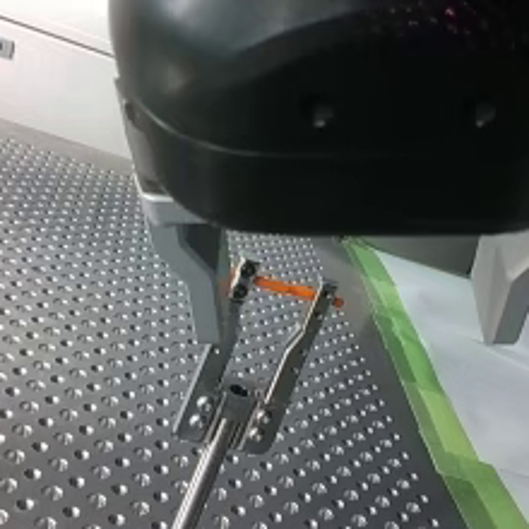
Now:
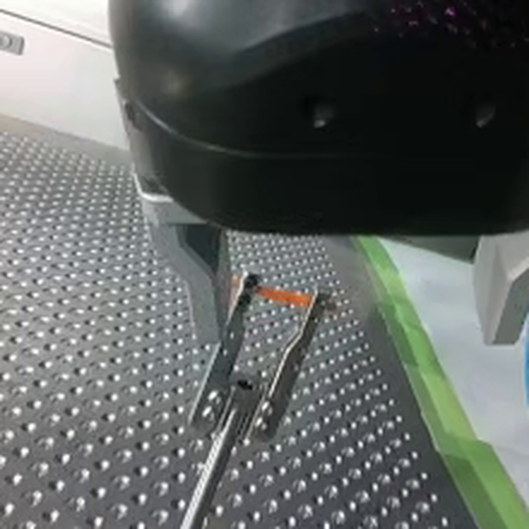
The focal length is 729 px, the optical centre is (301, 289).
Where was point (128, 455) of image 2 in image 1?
[107, 472]
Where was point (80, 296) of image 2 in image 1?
[62, 301]
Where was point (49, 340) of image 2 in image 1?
[26, 345]
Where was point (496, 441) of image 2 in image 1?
[499, 463]
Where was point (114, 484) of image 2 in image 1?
[90, 503]
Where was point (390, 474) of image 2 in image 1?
[388, 497]
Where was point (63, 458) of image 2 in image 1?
[35, 473]
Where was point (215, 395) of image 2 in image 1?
[204, 401]
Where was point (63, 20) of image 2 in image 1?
[55, 24]
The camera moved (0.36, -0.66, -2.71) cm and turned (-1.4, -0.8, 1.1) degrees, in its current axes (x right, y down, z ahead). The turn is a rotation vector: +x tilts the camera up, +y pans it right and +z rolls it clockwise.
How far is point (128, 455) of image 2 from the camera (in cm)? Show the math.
Match in image 1: (107, 472)
Lens distortion: small
Corrected for the turn = (107, 472) rotated by (1.4, 0.8, -1.1) degrees = (122, 456)
Shift in x = 122 - 128 = -6 px, too small to triangulate
Estimated depth: about 39.2 cm
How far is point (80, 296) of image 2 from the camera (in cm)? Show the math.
Match in image 1: (62, 301)
Lens distortion: small
Corrected for the turn = (62, 301) rotated by (1.4, 0.8, -1.1) degrees = (73, 288)
Shift in y = 288 - 296 = -8 px, too small to triangulate
Estimated depth: about 52.2 cm
